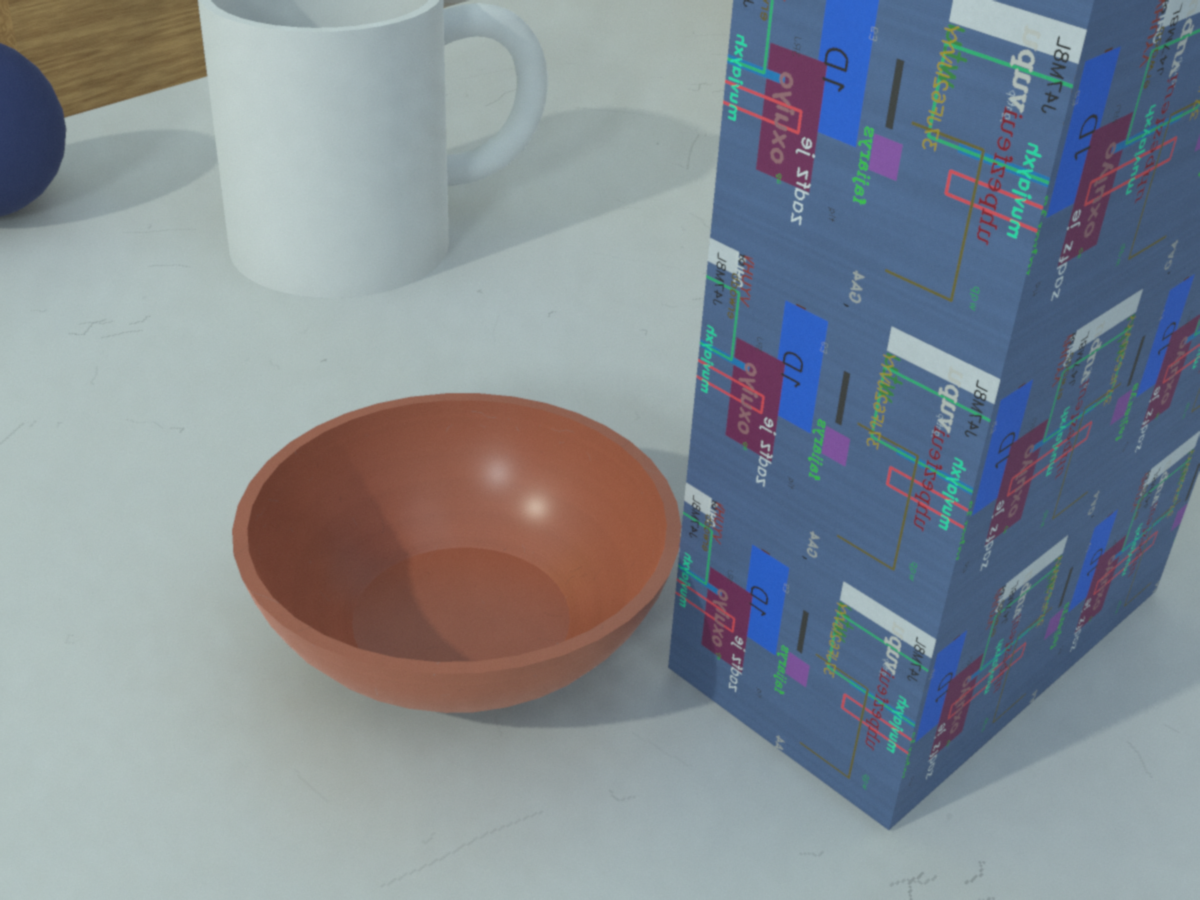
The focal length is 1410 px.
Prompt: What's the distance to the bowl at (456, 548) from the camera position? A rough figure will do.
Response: 33 cm

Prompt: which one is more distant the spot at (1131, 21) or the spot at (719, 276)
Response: the spot at (719, 276)

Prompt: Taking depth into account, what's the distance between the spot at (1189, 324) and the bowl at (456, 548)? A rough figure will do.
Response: 16 cm

